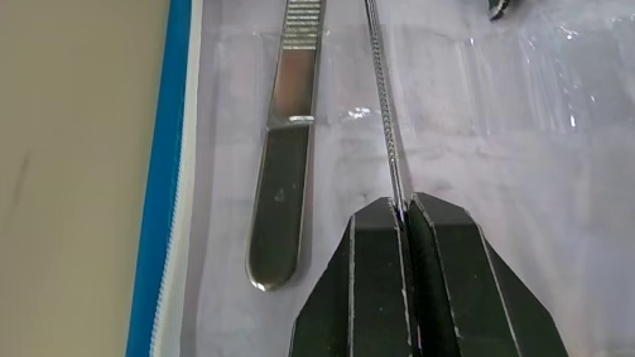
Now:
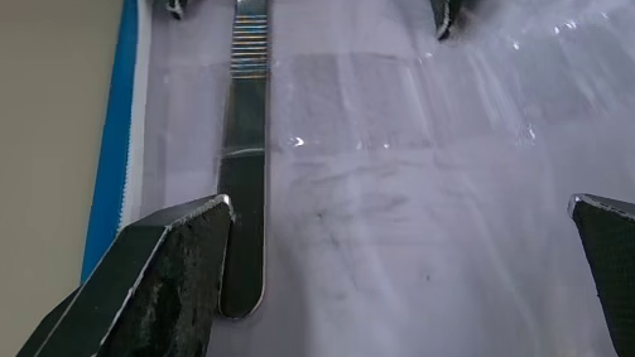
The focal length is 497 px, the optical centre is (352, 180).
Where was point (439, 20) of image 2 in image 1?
[494, 1]
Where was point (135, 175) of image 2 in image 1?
[188, 145]
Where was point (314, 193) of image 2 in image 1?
[359, 176]
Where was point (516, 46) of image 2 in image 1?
[570, 35]
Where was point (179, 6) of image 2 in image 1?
out of view
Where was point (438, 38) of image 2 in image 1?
[491, 18]
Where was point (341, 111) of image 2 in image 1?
[389, 92]
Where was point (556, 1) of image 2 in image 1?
out of view
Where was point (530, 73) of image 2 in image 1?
[581, 64]
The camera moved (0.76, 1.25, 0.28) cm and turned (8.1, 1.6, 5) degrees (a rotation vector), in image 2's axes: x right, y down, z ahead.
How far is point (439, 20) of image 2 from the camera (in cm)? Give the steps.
Same point in image 1: (494, 1)
Lens distortion: small
Corrected for the turn = (494, 1) rotated by (-8.1, -1.6, -5) degrees = (461, 68)
Shift in y = 68 - 20 = 48 px
Pixels from centre = 68 - 180 = -112 px
Depth = (focal length × move down - pixels from centre × move ahead) / shift = (497 × 1.25 - (-112) × 0.28) / 48 = (621.25 - (-31.36)) / 48 = 652.61 / 48 = 13.6 cm
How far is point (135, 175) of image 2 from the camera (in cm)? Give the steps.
Same point in image 1: (188, 145)
Lens distortion: small
Corrected for the turn = (188, 145) rotated by (-8.1, -1.6, -5) degrees = (173, 231)
Shift in y = 231 - 175 = 56 px
Pixels from centre = 231 - 180 = 51 px
Depth = (focal length × move down - pixels from centre × move ahead) / shift = (497 × 1.25 - 51 × 0.28) / 56 = (621.25 - 14.28) / 56 = 606.97 / 56 = 10.8 cm
